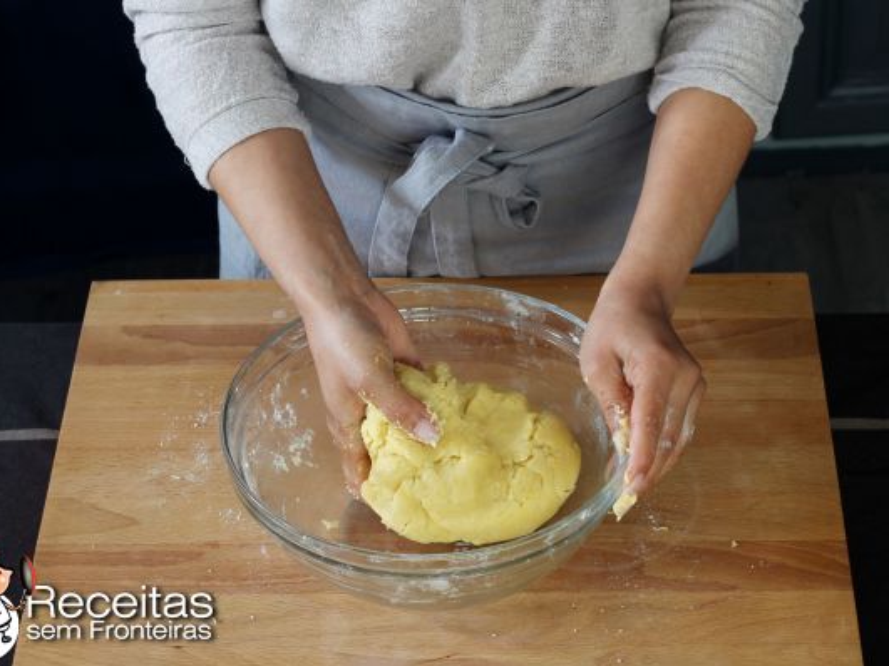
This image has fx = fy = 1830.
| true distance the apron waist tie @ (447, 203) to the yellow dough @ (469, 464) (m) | 0.267 |
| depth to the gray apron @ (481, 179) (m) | 1.424 |
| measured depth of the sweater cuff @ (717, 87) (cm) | 132.8 |
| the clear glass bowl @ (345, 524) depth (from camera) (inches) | 50.9 |
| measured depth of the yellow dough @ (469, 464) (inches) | 49.6 |
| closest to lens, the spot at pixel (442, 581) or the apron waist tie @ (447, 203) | spot at pixel (442, 581) |
